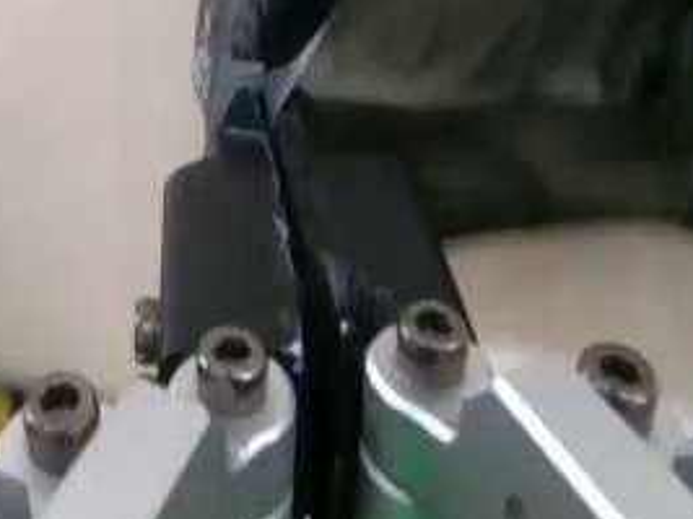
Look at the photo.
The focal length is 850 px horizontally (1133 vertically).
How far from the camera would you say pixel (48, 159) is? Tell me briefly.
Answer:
Around 65 centimeters.
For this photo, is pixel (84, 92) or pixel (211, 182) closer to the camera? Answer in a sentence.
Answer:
Pixel (211, 182) is in front.
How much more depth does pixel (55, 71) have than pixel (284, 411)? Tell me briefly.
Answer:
53 centimeters behind.
